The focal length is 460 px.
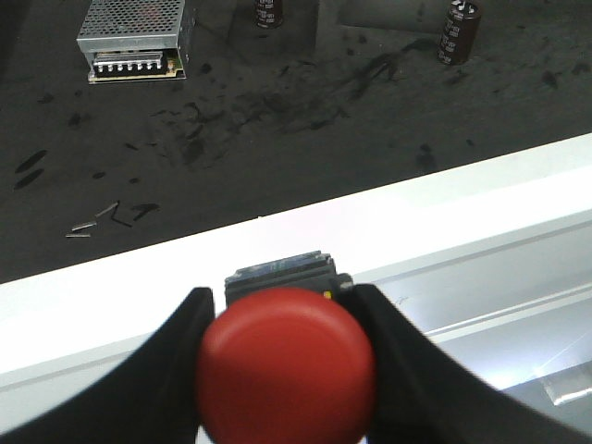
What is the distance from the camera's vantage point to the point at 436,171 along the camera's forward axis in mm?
369

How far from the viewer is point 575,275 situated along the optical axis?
45.9cm

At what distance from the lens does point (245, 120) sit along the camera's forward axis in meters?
0.415

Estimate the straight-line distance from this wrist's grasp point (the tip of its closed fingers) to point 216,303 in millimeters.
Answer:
179

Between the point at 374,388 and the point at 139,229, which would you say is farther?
the point at 139,229

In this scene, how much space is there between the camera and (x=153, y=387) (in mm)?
73

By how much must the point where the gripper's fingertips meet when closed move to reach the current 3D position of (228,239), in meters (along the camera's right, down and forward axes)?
(-0.040, -0.005, 0.193)

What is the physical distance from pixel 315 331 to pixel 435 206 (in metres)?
0.255

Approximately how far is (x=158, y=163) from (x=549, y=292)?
42.0 centimetres

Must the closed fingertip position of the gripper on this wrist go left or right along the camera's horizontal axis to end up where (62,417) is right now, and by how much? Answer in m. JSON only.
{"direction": "left", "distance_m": 0.031}

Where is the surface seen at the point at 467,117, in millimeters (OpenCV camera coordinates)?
(159, -75, 403)

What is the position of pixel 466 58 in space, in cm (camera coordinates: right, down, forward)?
(17.4, -13.9, 44.5)

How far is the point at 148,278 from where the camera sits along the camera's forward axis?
303mm

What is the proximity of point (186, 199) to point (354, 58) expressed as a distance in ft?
0.740

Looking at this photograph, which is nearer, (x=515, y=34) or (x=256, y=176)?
(x=256, y=176)

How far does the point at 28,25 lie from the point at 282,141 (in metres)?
0.352

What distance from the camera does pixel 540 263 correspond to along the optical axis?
15.89 inches

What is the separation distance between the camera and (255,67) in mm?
461

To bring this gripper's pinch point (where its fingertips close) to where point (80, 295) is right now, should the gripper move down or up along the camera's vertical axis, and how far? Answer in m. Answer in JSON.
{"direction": "down", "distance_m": 0.030}

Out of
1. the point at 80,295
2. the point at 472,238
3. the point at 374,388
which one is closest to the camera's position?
the point at 374,388

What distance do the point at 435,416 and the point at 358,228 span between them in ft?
0.833

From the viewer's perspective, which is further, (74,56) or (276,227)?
(74,56)

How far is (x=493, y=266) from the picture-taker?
38.0cm

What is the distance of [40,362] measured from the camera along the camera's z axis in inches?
10.94

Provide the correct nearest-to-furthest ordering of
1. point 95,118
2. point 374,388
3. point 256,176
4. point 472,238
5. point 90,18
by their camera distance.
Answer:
point 374,388 → point 472,238 → point 256,176 → point 95,118 → point 90,18

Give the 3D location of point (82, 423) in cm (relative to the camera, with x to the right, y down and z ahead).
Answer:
(-2.8, 3.0, 6.3)

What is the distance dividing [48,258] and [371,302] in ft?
1.000
